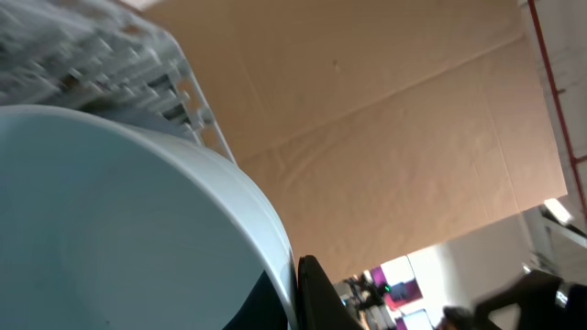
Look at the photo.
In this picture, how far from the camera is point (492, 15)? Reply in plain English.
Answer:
From the look of it, point (492, 15) is 0.637 m from the camera.
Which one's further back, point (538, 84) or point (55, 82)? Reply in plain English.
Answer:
Of the pair point (538, 84) and point (55, 82), the one farther out is point (538, 84).
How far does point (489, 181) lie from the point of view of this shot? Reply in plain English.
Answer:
From where the picture was taken, point (489, 181) is about 0.722 m away.
